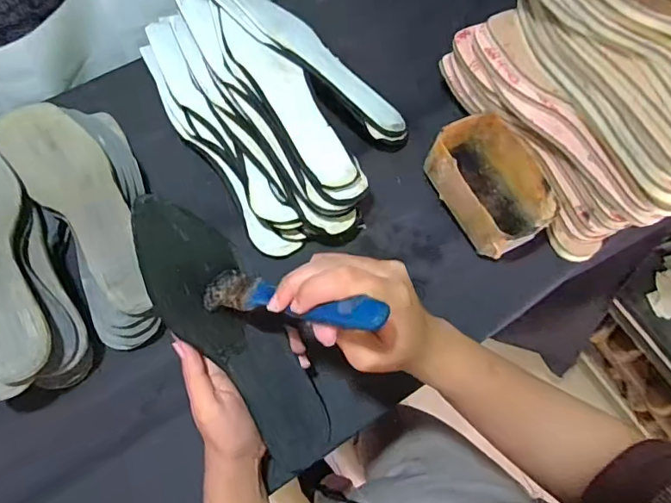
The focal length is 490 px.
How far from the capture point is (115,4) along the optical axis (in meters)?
0.709

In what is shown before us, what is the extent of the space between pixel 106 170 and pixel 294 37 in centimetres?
25.2

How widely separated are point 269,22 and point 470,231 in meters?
0.316

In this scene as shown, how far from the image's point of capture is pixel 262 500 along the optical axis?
38.4 centimetres

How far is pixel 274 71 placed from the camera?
0.498 metres

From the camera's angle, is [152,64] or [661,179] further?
[152,64]

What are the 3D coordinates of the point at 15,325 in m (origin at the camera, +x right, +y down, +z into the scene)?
(-0.249, 0.057, 0.367)

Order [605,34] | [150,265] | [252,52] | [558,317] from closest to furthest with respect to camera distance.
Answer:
[150,265] → [605,34] → [252,52] → [558,317]

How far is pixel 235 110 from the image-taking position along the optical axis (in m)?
0.476

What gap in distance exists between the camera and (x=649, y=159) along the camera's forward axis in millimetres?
417

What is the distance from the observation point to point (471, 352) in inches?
13.68

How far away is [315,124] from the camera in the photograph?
0.480m

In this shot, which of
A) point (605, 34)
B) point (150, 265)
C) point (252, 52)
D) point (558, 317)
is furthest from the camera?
point (558, 317)

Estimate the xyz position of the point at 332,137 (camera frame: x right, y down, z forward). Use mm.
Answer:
(-4, -111, 478)

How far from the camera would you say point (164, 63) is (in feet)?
1.663

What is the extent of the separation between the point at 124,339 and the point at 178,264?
12.5 centimetres

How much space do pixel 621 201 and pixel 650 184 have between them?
0.035 meters

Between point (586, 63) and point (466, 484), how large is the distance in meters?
0.389

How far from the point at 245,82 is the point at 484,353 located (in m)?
0.328

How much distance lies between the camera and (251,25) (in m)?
0.524

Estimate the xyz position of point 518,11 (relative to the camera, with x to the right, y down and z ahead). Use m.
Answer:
(0.175, -0.230, 0.484)

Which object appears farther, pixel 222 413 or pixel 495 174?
pixel 495 174
